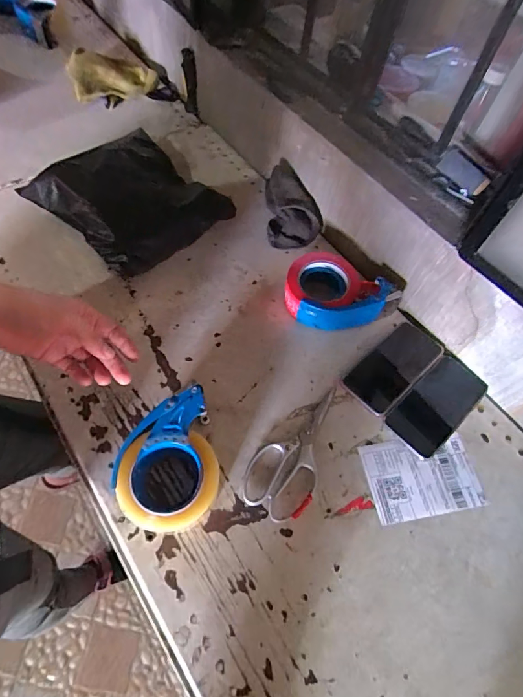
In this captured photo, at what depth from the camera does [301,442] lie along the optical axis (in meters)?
0.532

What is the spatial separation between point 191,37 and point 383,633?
1019 millimetres

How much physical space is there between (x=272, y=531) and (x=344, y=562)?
92 millimetres

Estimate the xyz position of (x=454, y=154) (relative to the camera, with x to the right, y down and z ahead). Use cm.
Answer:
(27.6, -27.9, 56.9)

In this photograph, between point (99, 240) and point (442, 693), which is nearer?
point (442, 693)

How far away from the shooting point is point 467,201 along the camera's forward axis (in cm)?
55.1

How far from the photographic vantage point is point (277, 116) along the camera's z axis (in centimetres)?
70.7

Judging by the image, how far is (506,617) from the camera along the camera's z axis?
1.491 ft

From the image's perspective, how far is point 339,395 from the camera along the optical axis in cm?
57.8

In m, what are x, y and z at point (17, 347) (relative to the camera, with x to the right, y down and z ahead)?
(-0.228, -0.001, 0.372)

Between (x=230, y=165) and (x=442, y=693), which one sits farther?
(x=230, y=165)

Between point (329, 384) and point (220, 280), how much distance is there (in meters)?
0.253

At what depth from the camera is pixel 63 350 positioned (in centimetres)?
40.6

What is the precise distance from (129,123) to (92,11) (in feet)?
1.663

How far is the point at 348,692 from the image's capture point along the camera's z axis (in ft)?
1.356

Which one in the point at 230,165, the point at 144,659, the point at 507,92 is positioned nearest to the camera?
the point at 507,92

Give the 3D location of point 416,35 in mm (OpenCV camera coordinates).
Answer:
(260, -525, 667)

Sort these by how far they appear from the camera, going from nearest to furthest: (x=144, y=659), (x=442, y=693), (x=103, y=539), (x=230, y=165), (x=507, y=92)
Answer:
(x=442, y=693), (x=507, y=92), (x=230, y=165), (x=144, y=659), (x=103, y=539)

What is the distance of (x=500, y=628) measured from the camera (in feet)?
1.473

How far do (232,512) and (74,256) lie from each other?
48.9 centimetres

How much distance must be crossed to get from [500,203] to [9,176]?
83.5cm

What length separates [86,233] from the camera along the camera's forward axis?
62.8 centimetres

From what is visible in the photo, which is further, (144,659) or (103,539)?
(103,539)
